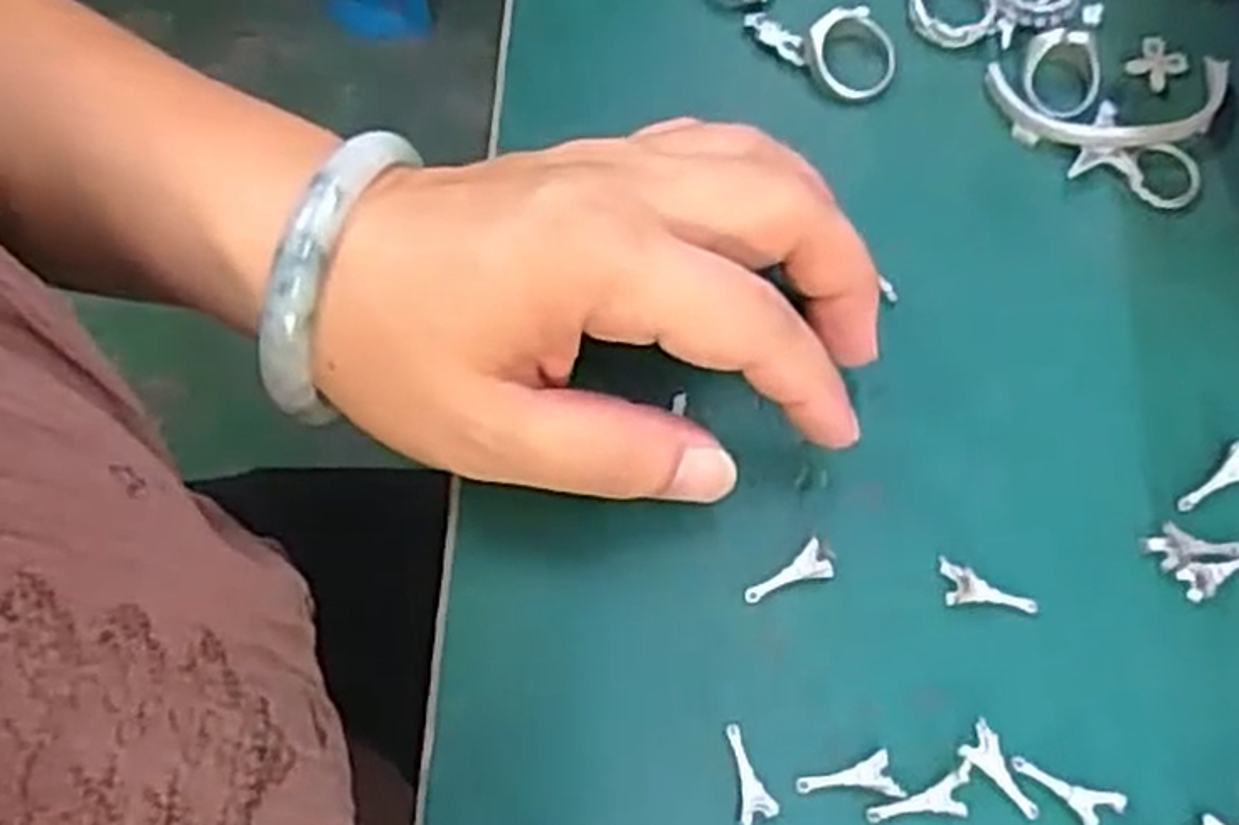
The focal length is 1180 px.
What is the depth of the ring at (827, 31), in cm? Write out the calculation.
Edge pixels: (850, 6), (850, 103)
Actual size ≈ 2.6 cm
Size in the image = 103 − 6 = 97 px
Distance = focal length × actual size / size in the image = 1180 × 2.6 / 97 = 31.6 cm
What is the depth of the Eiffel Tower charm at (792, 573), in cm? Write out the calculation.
Edge pixels: (746, 604), (824, 541)
Actual size ≈ 2.3 cm
Size in the image = √((824 − 746)² + (604 − 541)²) = 100 px
Distance = focal length × actual size / size in the image = 1180 × 2.3 / 100 = 27.1 cm
